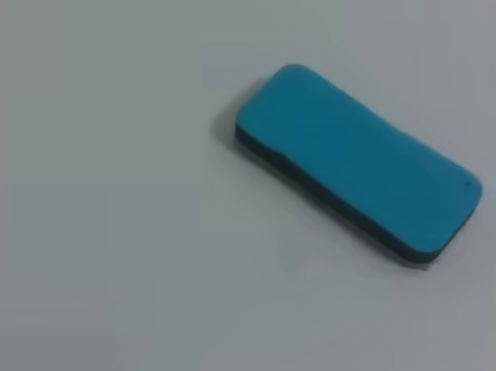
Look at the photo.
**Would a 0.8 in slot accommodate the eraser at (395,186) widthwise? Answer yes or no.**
no

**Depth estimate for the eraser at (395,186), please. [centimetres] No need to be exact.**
Around 40 cm.

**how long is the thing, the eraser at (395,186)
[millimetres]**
Roughly 107 mm.

